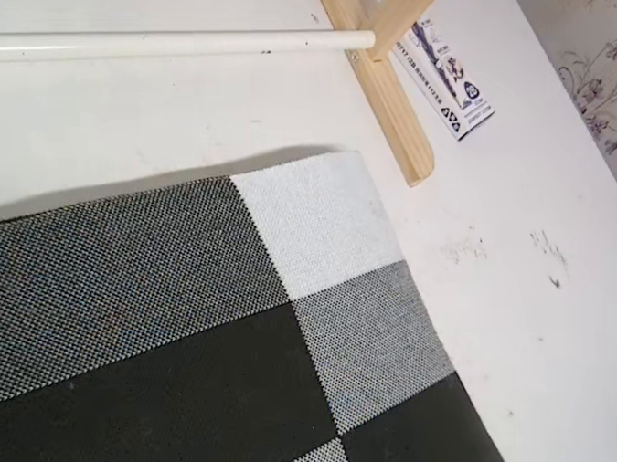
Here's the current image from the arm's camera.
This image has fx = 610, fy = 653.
Compare the depth of the spot at pixel (2, 137) and the spot at pixel (609, 203). Which is farther? Reply in plain English.

The spot at pixel (609, 203) is farther.

Please identify which of the spot at pixel (197, 274) and the spot at pixel (485, 326) is nearest the camera. Reply in plain English.

Going with the spot at pixel (197, 274).

distance from camera to the spot at pixel (223, 136) (centimeters)? Reply in plain English.

That's 40.1 centimetres.

Which is at a greater distance from the camera, the spot at pixel (313, 417) or the spot at pixel (610, 91)? Reply in plain English.

The spot at pixel (610, 91) is further.

How far is the spot at pixel (197, 274) away from the spot at pixel (485, 326) (centimeters)? Reply in plain English.

About 23.7 centimetres apart.

Estimate the true distance between the spot at pixel (313, 417) and the spot at pixel (609, 203). In centimeters, please. Reply in plain English.

Somewhere around 42.7 centimetres.

What's the as-the-crow-flies distance from the spot at pixel (2, 137) to the spot at pixel (223, 136) (centimeters)? Reply in plain English.

About 13.4 centimetres, straight-line.

